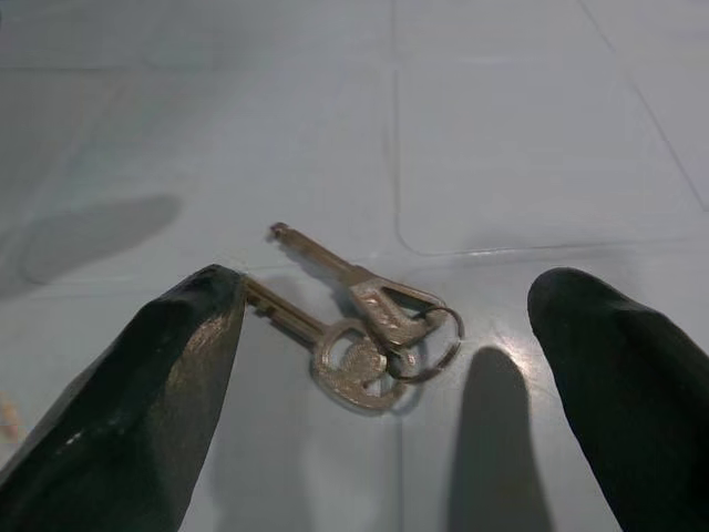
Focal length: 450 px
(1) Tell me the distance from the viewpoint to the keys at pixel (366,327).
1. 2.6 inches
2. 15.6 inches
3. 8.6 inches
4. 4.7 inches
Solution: 4
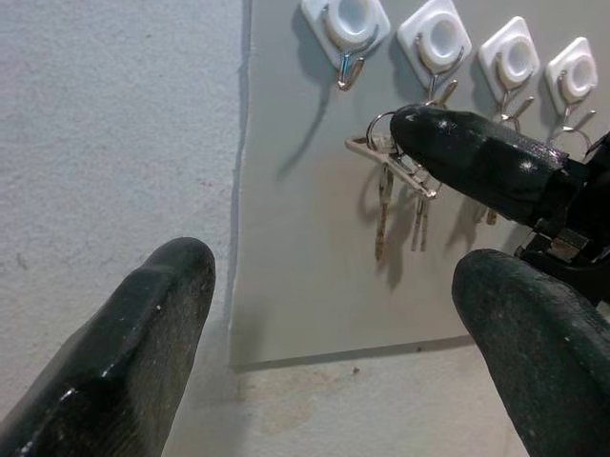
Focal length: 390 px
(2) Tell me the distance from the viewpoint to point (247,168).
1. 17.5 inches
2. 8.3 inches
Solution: 2
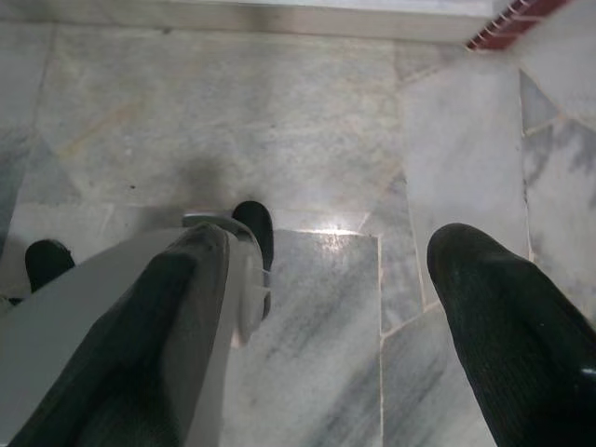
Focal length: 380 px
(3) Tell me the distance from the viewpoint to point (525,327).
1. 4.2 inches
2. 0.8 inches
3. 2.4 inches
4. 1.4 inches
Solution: 3
